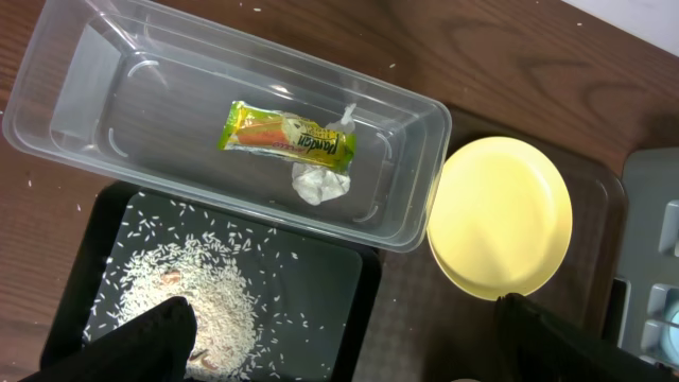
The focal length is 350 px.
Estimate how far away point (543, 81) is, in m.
0.437
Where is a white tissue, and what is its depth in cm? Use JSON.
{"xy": [319, 185], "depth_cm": 34.2}
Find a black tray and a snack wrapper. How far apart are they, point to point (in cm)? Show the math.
Black tray: pixel (324, 284), depth ~ 37.5 cm
Snack wrapper: pixel (272, 133), depth ~ 34.0 cm
Gap across the image ~ 16.6 cm
Depth gap = 37.5 - 34.0 = 3.5 cm
Total distance = sqrt(gap across the image**2 + depth gap**2) = sqrt(16.6**2 + 3.5**2) = 17.0 cm
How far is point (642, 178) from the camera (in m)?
0.429
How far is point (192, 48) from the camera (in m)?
0.341
